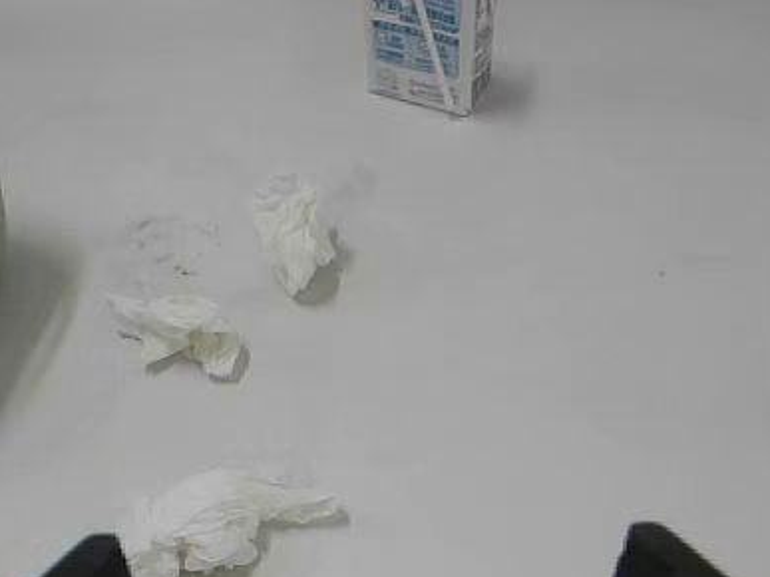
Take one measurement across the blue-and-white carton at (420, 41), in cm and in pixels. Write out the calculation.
True size ≈ 6.6 cm
Endpoints: (369, 41), (492, 41)
Apparent size = 492 - 369 = 123 px
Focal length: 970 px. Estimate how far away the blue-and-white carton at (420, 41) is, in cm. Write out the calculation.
Distance from the camera = focal length * true size / apparent size = 970 * 6.6 / 123 = 52.0 cm
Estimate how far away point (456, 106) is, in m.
0.53
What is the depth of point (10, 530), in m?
0.38
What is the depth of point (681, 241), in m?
0.47
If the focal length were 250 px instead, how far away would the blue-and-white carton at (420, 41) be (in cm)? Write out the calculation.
Distance from the camera = focal length * true size / apparent size = 250 * 6.6 / 123 = 13.4 cm
